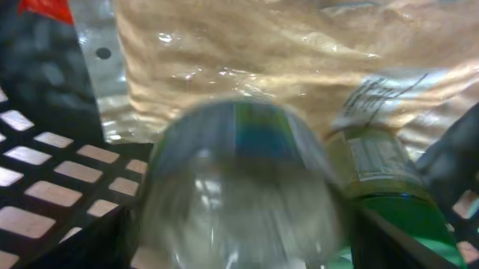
The gripper tips — how far from the green bottle near (x=386, y=187), in inches? -> Approximately 3.6 inches.
